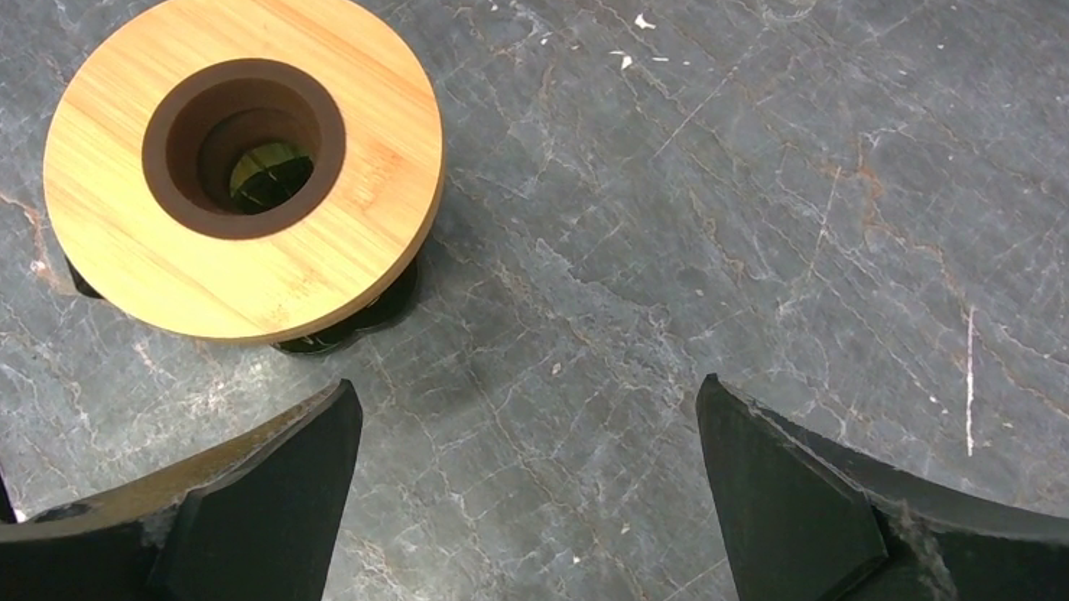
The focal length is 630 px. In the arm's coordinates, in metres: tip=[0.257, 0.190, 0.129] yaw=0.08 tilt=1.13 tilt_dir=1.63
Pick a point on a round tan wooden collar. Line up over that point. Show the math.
Round tan wooden collar: pixel (254, 62)
Where the gripper would land: (514, 432)
Error right in the picture ≈ -0.085 m
Error up in the picture ≈ 0.107 m
Picture right, in the arm's axes = (cos(yaw), sin(yaw)) = (cos(0.08), sin(0.08)) = (0.997, 0.080)
Picture up, in the arm's axes = (-sin(yaw), cos(yaw)) = (-0.080, 0.997)
Move = error right × picture right + error up × picture up = -0.085 × (0.997, 0.080) + 0.107 × (-0.080, 0.997) = (-0.093, 0.100) m
Target = tip + move = (0.257, 0.190) + (-0.093, 0.100) = (0.164, 0.290) m
Distance to move = √((-0.093)² + 0.100²) = 0.137 m
Lined up before the move (within 0.02 m)? 0.137 ≥ 0.02, so no
